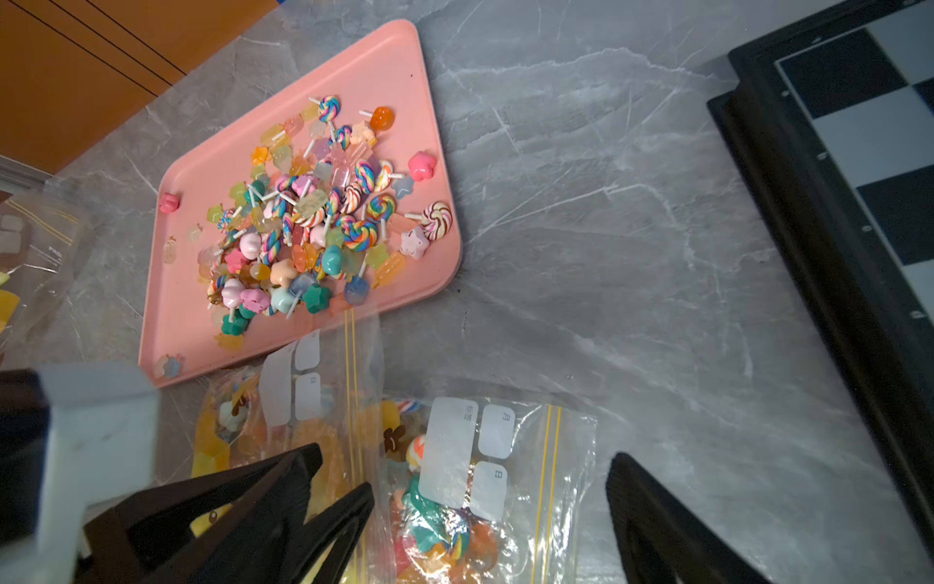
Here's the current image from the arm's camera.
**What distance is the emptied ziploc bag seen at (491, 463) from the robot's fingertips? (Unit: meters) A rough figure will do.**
0.11 m.

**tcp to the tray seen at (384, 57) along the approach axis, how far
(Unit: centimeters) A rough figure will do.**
33 cm.

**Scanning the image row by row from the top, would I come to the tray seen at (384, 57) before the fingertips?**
Yes.

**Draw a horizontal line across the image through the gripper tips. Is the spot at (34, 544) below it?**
Yes.

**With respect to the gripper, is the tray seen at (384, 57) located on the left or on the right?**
Left.

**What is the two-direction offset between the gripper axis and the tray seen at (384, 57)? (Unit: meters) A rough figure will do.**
0.08 m left / 0.13 m up.

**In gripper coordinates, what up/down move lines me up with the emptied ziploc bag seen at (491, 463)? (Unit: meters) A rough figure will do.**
0.09 m down.

